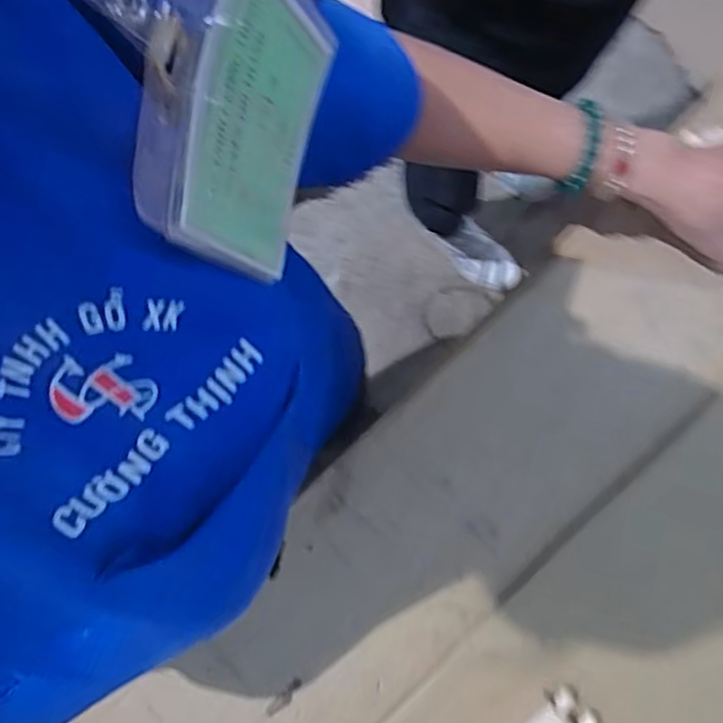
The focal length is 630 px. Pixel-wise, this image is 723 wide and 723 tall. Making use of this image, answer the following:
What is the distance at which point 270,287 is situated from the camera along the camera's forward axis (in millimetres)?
229

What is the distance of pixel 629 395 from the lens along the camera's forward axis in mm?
465

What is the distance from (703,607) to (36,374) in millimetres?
457

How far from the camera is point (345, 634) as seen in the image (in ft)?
1.517

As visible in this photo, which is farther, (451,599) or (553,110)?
(451,599)

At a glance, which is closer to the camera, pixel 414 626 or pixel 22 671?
pixel 22 671

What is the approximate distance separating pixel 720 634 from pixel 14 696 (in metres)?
0.429

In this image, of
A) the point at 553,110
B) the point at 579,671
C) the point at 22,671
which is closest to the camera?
the point at 22,671

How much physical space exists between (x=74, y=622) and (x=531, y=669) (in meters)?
0.327

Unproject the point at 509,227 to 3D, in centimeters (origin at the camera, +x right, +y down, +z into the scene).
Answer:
(30.7, -27.8, 127.4)

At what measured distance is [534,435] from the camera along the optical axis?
47.2cm

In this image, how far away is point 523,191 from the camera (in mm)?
1232

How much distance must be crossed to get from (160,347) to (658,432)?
394 millimetres

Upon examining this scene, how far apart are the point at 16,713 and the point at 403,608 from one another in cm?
27.1

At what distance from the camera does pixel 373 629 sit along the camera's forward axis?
46.1 cm

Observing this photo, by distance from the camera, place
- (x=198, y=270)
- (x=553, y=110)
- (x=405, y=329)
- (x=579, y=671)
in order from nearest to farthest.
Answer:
(x=198, y=270)
(x=553, y=110)
(x=579, y=671)
(x=405, y=329)

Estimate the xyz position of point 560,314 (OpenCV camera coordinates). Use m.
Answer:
(0.154, -0.037, 0.475)

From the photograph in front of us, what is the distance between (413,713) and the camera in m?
0.443

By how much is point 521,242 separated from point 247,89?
114.5 cm

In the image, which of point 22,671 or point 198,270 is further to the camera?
point 22,671

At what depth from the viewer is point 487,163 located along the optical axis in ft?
1.279

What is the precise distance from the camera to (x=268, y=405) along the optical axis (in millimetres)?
227

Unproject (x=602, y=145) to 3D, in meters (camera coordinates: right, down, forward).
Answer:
(0.150, -0.134, 0.377)
